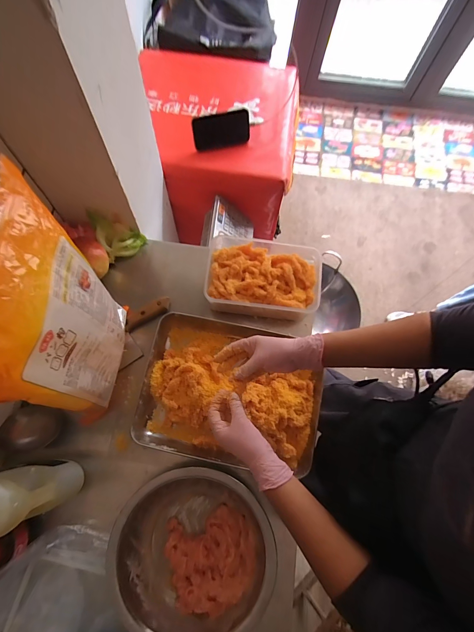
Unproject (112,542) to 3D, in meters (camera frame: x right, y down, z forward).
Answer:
(-0.213, 0.385, 0.425)

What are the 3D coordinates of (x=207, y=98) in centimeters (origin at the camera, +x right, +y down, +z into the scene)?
(-10.3, -66.1, 101.4)

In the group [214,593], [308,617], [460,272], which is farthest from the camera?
[460,272]

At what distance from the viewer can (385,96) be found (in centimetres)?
220.8

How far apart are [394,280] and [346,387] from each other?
1236 mm

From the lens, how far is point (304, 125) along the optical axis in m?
2.013

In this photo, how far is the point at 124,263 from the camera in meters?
0.716

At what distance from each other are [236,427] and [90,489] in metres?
0.377

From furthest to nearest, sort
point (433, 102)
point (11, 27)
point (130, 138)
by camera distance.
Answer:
point (433, 102) > point (130, 138) > point (11, 27)

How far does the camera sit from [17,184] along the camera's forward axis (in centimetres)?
37.2

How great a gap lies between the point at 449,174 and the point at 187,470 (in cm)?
241.5

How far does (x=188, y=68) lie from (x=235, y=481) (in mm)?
1157

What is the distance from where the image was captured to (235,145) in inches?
35.98

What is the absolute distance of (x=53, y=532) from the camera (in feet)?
1.516

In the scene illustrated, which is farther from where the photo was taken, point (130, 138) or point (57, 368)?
point (130, 138)

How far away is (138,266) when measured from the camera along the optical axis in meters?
0.740

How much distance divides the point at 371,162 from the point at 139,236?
183.9 cm

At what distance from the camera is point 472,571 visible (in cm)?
20.3

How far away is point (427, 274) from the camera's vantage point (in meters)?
1.742

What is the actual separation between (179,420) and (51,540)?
0.312 m

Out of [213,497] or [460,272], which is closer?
[213,497]

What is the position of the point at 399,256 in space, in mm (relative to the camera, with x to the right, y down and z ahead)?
(911, -307, 1768)

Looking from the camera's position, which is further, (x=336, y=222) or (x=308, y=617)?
(x=336, y=222)
